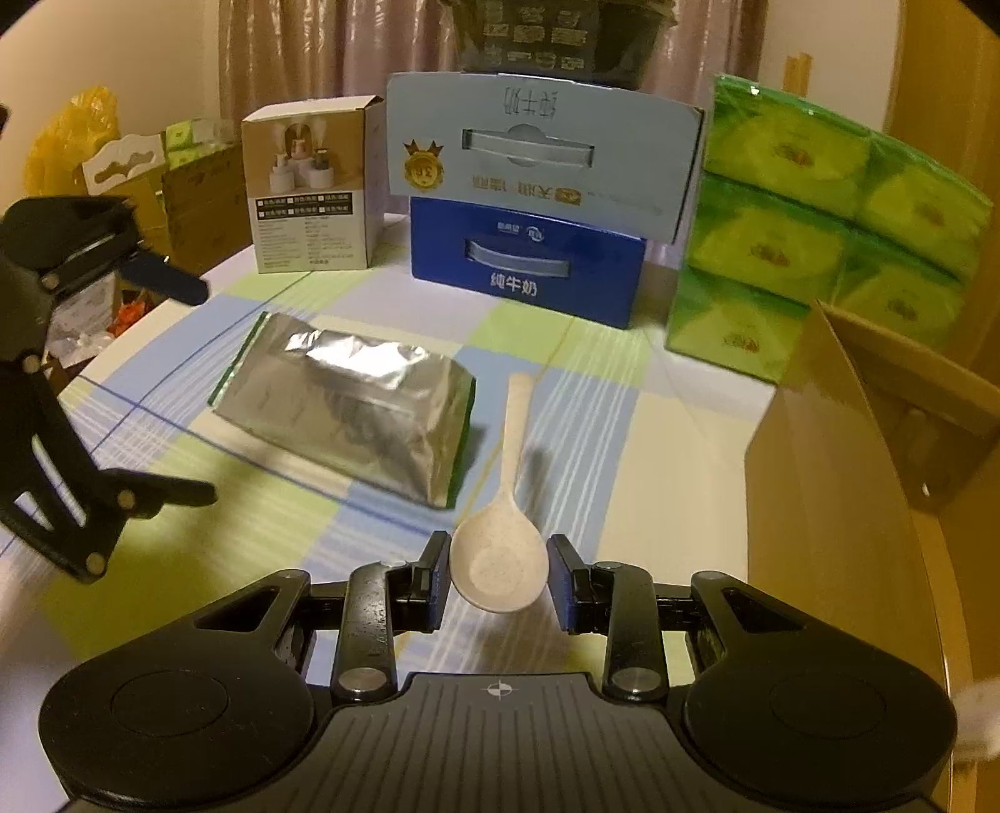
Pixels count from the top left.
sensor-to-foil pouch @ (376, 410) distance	24.9 centimetres
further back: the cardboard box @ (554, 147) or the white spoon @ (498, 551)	the cardboard box
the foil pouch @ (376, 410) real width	8.0 centimetres
